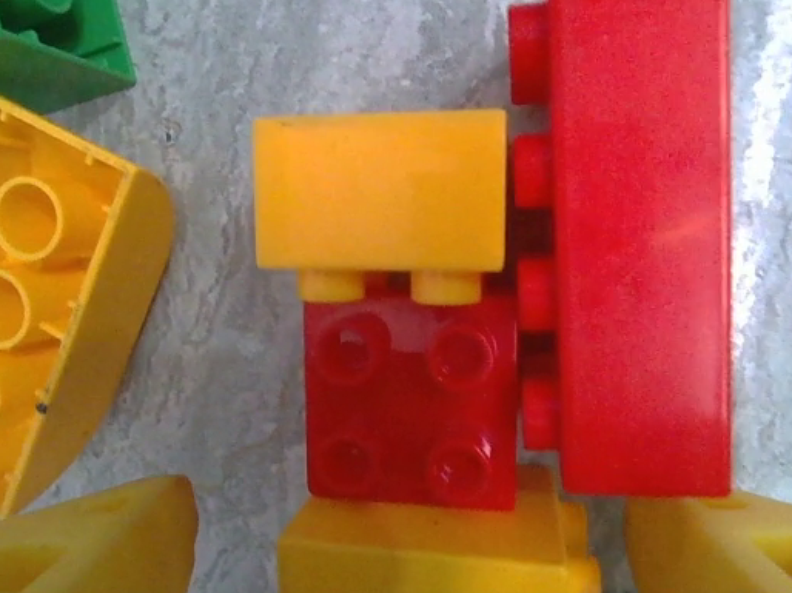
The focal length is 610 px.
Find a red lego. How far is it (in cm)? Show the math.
Position in the image: (623, 50)
Edges: (552, 215), (727, 214)
Apparent size = √((727 − 552)² + (215 − 214)²) = 175 px
Real size ≈ 1.9 cm
Distance from the camera = focal length × real size ÷ apparent size = 610 × 1.9 ÷ 175 = 6.6 cm
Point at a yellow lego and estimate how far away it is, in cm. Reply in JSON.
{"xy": [40, 256], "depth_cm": 9.4}
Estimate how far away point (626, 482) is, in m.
0.072
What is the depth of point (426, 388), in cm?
8.6
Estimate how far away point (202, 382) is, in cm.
11.5
